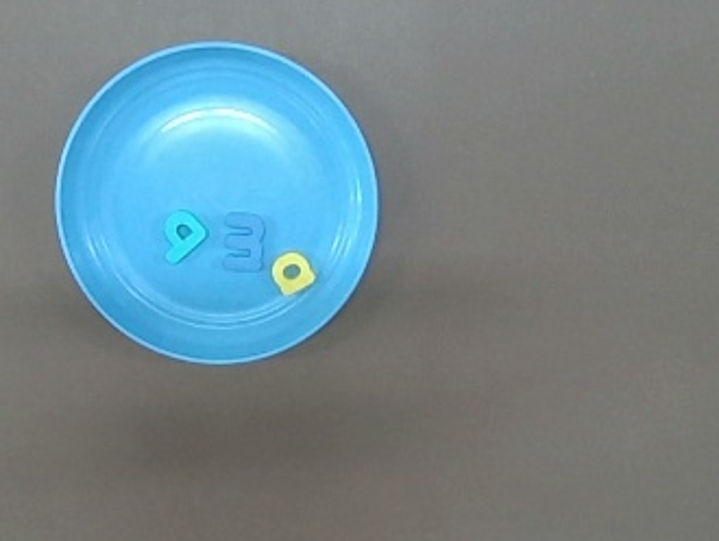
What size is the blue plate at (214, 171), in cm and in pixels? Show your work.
Real span ≈ 19.7 cm
Edges: (57, 203), (378, 203)
Span in pixels = 378 - 57 = 321 px
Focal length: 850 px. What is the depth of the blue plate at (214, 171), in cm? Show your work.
Depth = focal length * real span / span in pixels = 850 * 19.7 / 321 = 52.2 cm
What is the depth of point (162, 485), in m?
0.588
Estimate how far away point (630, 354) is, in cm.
56.9
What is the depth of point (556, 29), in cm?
52.0
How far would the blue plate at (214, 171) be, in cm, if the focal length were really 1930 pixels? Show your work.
Depth = focal length * real span / span in pixels = 1930 * 19.7 / 321 = 118.4 cm
